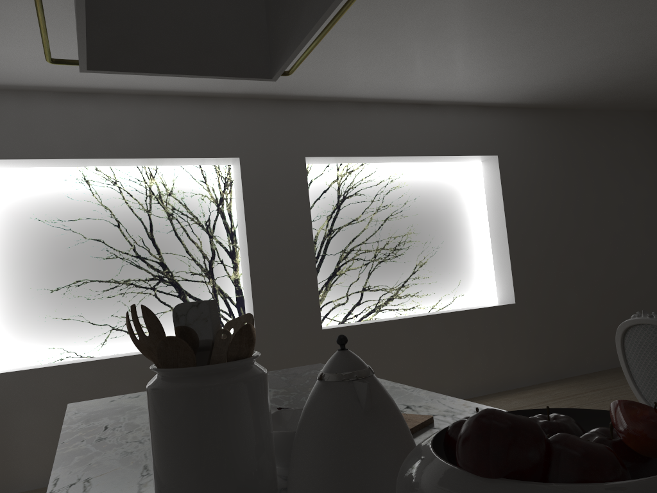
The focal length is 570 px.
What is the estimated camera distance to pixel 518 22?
10.6 feet

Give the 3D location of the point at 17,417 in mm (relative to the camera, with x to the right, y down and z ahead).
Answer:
(-1809, 995, 3311)

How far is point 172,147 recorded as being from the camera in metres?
3.80

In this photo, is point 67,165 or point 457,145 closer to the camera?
point 67,165

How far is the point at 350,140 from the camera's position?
14.2 ft

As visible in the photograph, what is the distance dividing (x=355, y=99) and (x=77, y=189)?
209cm

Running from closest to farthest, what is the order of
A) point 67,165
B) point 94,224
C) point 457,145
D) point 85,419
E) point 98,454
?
point 98,454
point 85,419
point 67,165
point 94,224
point 457,145

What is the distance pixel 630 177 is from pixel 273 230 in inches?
142

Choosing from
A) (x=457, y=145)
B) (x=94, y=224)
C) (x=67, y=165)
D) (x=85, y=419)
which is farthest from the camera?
(x=457, y=145)

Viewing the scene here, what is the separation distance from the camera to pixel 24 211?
12.4 feet

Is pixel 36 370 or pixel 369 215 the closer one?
pixel 36 370

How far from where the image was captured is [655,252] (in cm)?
547

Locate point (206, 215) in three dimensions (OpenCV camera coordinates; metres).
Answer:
(-0.91, -0.23, 4.26)

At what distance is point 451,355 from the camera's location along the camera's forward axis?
14.7 ft

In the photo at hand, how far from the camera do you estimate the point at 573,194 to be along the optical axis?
514 cm

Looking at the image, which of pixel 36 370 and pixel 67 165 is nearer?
pixel 36 370

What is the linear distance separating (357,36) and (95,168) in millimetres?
2061

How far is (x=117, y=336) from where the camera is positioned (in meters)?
3.94

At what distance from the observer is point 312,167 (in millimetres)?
4622

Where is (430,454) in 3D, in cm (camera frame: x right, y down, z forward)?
(8, 17, 47)

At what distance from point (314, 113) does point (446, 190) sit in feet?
5.05

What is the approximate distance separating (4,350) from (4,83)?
1668 millimetres

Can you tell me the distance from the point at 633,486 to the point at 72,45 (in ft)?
10.6
